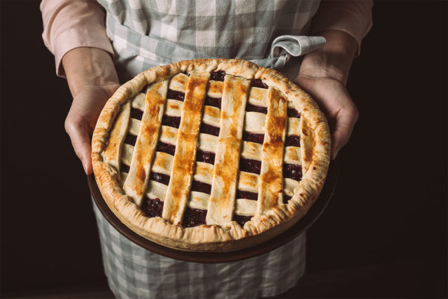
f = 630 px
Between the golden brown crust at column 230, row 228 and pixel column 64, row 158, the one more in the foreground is the golden brown crust at column 230, row 228.
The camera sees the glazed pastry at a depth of 72 centimetres.
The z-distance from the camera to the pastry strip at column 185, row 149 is 72 centimetres.
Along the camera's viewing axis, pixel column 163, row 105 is 75 centimetres out.
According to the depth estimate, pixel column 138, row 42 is 78 centimetres from the camera.
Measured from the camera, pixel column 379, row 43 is 108 centimetres away.
